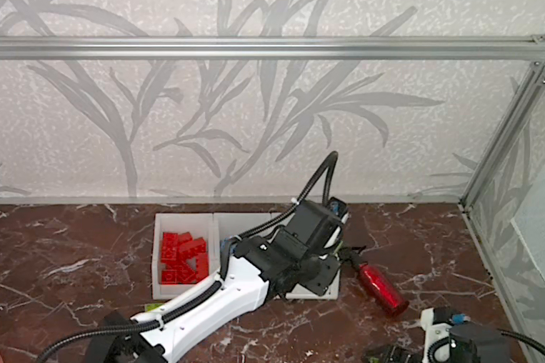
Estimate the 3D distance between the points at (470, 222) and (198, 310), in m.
0.91
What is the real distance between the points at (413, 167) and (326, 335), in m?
0.48
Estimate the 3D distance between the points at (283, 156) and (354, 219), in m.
0.22
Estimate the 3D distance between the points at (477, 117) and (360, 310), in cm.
48.5
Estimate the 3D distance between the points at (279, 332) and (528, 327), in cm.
51.8
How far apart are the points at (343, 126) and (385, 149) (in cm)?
12.5
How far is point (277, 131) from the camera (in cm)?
113.9
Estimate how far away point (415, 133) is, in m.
1.14
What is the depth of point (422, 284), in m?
1.09
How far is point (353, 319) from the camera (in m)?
1.03
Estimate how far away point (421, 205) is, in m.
1.24
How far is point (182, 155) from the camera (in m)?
1.18
